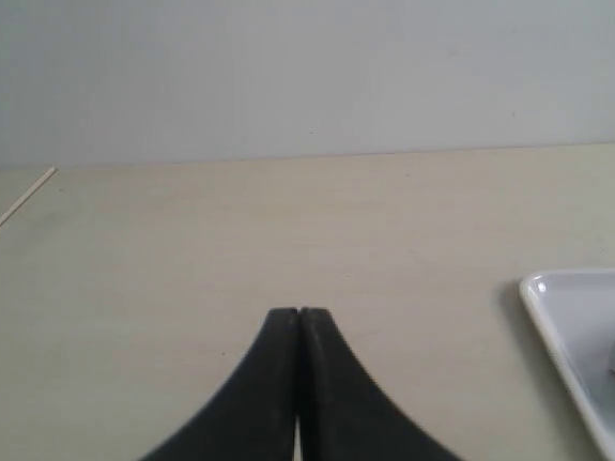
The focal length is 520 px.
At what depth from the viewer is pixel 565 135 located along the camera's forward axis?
2.209 ft

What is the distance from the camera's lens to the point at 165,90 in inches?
25.07

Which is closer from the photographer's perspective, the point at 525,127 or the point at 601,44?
the point at 601,44

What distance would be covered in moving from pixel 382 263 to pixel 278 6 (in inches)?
12.34

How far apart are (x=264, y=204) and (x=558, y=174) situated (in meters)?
0.34

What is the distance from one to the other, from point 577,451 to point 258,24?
1.646 feet

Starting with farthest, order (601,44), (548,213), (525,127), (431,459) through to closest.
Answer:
(525,127) > (601,44) > (548,213) > (431,459)

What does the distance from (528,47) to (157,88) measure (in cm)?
44.1

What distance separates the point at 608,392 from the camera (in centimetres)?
34.6

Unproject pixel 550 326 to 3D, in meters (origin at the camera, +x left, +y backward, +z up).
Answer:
(-0.176, -0.393, -0.070)

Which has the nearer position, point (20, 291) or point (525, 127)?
point (20, 291)

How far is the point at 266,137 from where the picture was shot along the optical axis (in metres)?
0.68

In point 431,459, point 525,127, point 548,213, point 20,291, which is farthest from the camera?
point 525,127

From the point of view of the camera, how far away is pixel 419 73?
2.052ft

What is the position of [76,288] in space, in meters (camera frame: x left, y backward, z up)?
(0.207, -0.475, -0.052)

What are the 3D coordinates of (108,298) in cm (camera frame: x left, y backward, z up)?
(17.3, -46.0, -5.9)

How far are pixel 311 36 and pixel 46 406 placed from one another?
454 millimetres

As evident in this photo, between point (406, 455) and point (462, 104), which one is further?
point (462, 104)

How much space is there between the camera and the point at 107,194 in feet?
2.08

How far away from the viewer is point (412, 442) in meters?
0.07

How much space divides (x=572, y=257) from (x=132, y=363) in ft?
1.24

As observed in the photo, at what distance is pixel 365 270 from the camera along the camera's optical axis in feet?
1.55

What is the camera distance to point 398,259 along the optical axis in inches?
19.04
